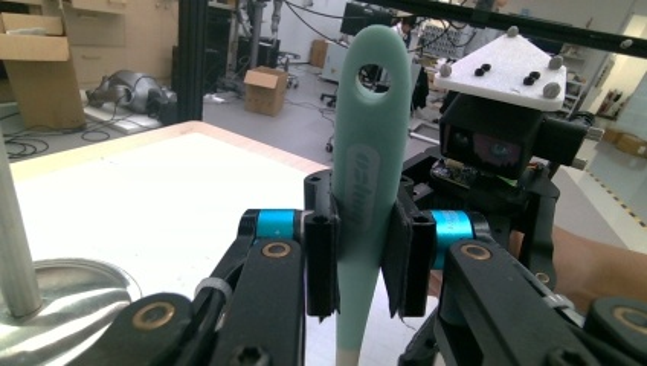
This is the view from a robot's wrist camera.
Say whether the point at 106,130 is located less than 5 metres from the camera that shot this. yes
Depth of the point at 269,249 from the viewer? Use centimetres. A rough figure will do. ~7 centimetres
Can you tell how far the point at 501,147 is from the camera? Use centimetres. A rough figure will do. ~15 centimetres
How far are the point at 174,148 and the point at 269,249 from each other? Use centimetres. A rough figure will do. ~56 centimetres
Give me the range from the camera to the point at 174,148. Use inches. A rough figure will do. ~23 inches
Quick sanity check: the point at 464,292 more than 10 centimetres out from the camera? no
